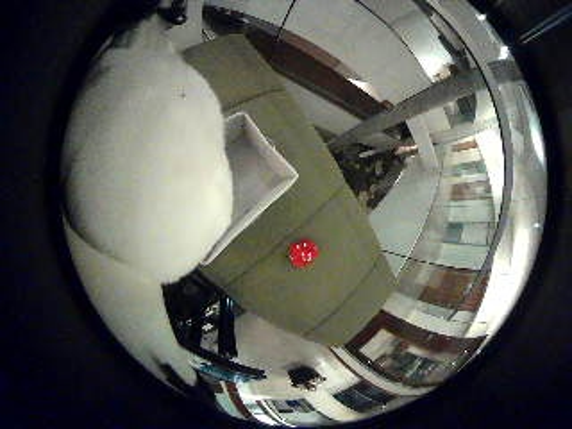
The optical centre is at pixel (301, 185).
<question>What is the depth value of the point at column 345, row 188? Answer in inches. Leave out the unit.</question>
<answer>26.2</answer>
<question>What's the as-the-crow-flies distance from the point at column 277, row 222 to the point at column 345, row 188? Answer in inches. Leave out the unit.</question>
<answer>14.8</answer>
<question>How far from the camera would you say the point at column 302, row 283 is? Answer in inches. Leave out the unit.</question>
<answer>20.2</answer>
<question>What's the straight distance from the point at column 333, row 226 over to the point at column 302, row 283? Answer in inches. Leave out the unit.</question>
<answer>11.9</answer>
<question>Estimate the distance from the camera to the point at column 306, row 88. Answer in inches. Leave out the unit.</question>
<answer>157.0</answer>
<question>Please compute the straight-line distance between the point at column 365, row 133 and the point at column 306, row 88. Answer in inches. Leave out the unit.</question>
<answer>112.3</answer>
